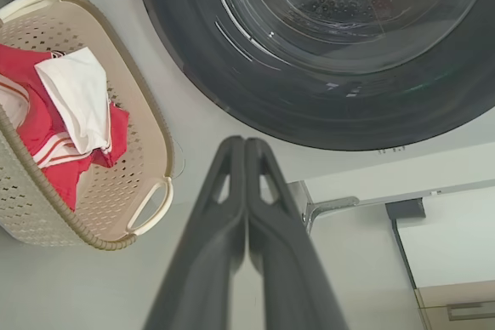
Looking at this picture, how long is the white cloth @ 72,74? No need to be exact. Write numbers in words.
One hundred thirty millimetres
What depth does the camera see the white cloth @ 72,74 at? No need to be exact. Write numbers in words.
Four hundred eighty-five millimetres
